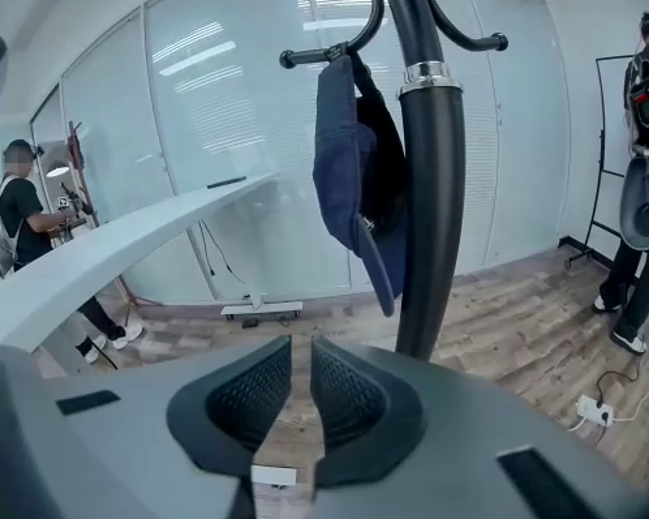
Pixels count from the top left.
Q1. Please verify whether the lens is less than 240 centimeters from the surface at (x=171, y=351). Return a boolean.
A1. True

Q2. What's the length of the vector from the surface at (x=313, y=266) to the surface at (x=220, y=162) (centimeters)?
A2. 84.1 centimeters.

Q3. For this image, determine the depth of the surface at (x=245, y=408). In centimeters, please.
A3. 6.9 centimeters.

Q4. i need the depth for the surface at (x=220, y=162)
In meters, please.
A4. 0.920 meters.

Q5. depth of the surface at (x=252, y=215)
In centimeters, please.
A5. 107.9 centimeters.

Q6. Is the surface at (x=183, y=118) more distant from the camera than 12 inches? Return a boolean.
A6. True

